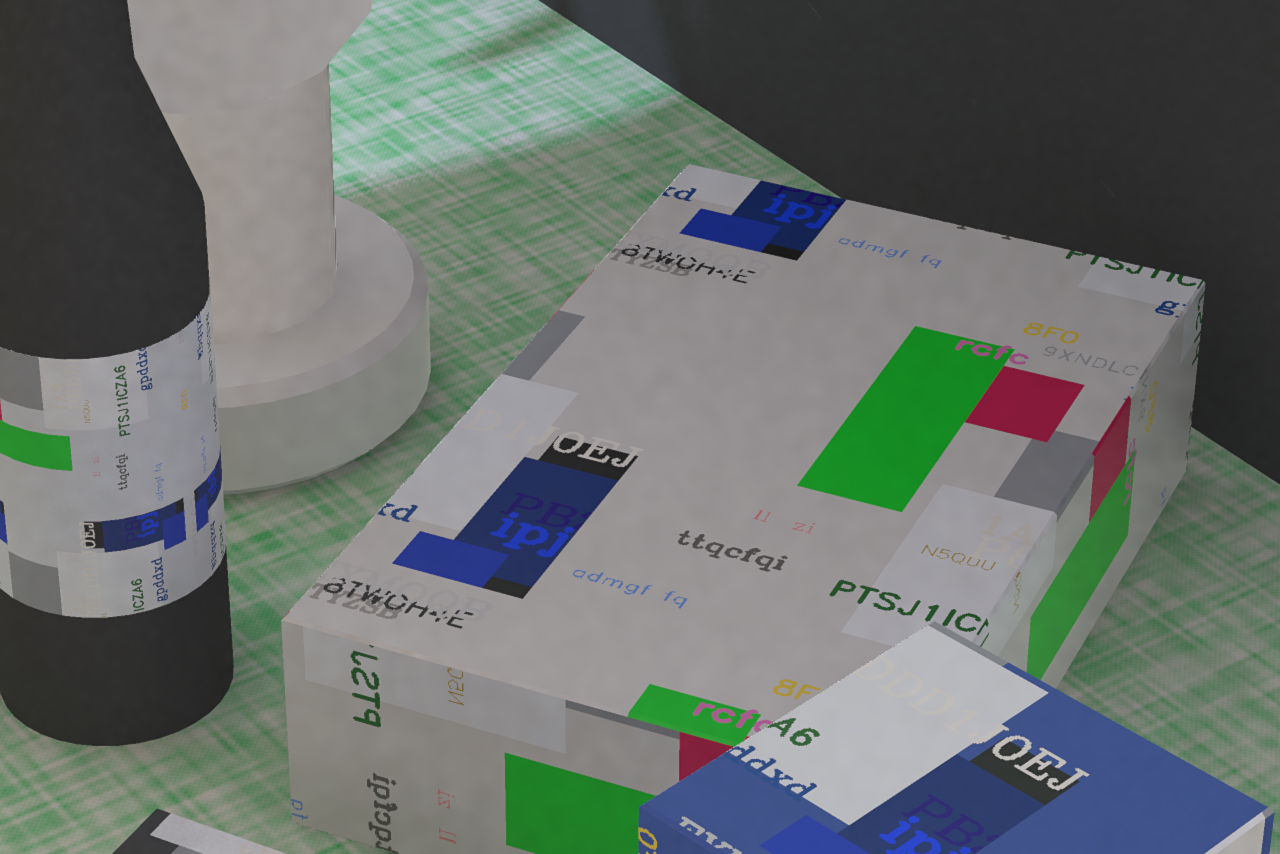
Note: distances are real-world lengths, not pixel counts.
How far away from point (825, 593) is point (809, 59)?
0.312 metres

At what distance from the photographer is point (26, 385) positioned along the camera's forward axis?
3.041 feet

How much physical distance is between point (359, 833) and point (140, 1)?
0.725 feet

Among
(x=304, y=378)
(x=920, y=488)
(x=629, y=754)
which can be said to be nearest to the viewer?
(x=629, y=754)

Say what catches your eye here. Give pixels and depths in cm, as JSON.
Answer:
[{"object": "box", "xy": [732, 511], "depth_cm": 96.2}]

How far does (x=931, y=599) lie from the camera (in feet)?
3.056

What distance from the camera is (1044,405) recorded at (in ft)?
3.290

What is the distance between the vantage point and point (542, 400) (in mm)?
1003

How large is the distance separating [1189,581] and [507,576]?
0.685 feet

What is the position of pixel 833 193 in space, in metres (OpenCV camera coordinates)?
(0.060, -0.073, 1.218)

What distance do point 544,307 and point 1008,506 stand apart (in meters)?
0.236

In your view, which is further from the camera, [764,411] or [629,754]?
[764,411]

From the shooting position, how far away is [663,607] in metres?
0.928

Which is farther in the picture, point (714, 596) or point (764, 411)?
point (764, 411)

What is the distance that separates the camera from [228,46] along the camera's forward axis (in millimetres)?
1011

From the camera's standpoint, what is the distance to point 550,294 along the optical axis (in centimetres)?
116.7

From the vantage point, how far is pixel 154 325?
36.37 inches

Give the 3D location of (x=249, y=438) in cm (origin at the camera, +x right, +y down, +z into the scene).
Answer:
(-10.6, 0.3, 106.4)
